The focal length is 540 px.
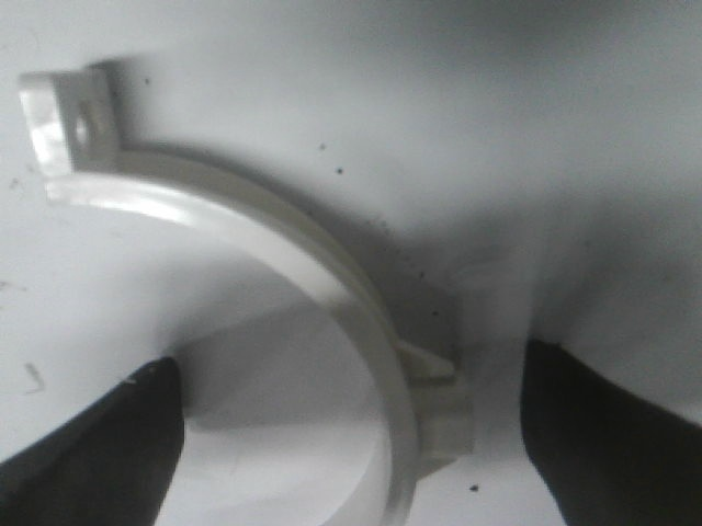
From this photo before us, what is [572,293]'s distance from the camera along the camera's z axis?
12.3 cm

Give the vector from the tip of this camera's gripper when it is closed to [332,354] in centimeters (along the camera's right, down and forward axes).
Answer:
(-0.6, -0.7, 1.0)

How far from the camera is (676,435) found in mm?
80

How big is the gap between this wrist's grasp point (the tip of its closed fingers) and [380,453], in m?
0.026

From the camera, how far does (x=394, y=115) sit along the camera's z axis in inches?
4.28

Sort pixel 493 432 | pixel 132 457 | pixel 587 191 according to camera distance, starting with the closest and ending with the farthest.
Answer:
pixel 132 457 < pixel 587 191 < pixel 493 432

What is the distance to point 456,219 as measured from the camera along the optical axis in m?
0.116

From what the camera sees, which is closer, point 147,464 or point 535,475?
point 147,464

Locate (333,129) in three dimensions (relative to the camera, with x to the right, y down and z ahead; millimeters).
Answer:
(-3, -24, 109)

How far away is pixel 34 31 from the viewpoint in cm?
10.2

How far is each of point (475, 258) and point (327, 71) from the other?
0.051 metres

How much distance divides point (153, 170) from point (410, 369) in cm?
6.6

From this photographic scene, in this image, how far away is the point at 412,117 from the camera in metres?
0.109

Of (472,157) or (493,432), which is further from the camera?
(493,432)

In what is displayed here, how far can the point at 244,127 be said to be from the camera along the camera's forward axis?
0.356ft

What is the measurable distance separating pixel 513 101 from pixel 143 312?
92 mm

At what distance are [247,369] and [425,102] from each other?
72 mm

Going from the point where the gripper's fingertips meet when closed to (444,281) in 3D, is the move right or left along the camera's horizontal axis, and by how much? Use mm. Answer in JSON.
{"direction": "right", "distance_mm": 19}

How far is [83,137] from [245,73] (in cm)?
3.2

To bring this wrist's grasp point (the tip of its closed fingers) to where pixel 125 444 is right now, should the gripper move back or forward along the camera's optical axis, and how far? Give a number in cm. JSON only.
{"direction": "back", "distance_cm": 2.5}

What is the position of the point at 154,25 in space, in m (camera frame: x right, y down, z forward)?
(-0.036, -0.042, 0.102)

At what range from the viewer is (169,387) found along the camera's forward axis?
0.360ft

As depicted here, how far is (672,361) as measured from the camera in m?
0.129

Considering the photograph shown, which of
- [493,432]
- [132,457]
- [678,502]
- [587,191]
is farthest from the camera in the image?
[493,432]

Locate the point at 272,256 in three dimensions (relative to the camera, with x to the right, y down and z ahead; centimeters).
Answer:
(-1.4, 0.1, 9.7)

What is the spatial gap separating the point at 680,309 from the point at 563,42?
67 mm
